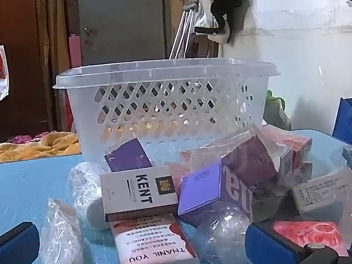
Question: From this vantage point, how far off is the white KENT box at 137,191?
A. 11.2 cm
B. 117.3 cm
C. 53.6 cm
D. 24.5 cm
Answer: D

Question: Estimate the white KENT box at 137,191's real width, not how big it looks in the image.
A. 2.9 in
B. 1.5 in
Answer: B

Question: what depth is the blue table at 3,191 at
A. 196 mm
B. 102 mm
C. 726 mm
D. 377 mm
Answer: D

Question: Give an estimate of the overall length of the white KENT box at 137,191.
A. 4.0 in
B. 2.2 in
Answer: B

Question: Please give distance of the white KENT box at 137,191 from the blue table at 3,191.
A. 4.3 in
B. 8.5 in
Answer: B

